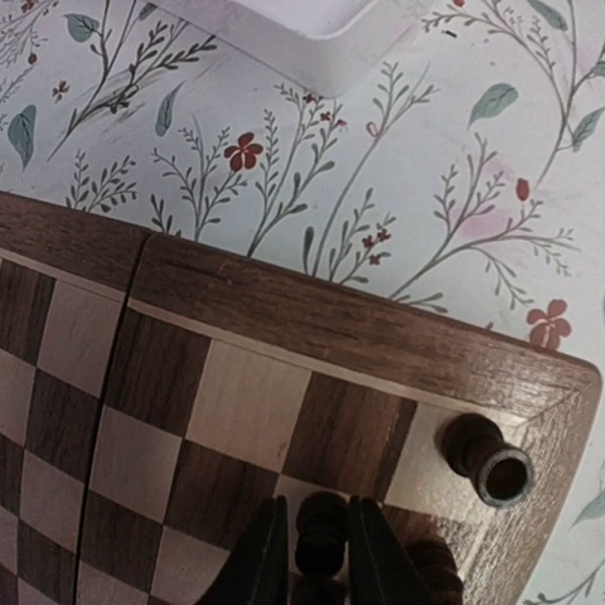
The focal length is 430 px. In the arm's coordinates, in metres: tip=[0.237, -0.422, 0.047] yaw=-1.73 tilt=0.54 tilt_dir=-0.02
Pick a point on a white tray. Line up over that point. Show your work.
White tray: at (322, 43)
Going straight down, the gripper lands at: (318, 514)
Offset right in the image ≈ 0.001 m
Offset up in the image ≈ 0.126 m
Image right, in the arm's axes = (cos(yaw), sin(yaw)) = (cos(-1.73), sin(-1.73)) = (-0.159, -0.987)
Image up, in the arm's axes = (-sin(yaw), cos(yaw)) = (0.987, -0.159)
Move = offset right · image right + offset up · image up = 0.001 · (-0.159, -0.987) + 0.126 · (0.987, -0.159) = (0.124, -0.021) m
Goal = tip + move = (0.237, -0.422) + (0.124, -0.021) = (0.361, -0.443) m
Length of the move = √(0.124² + (-0.021)²) = 0.126 m
Lined up already (within 0.02 m)? 0.126 ≥ 0.02, so no
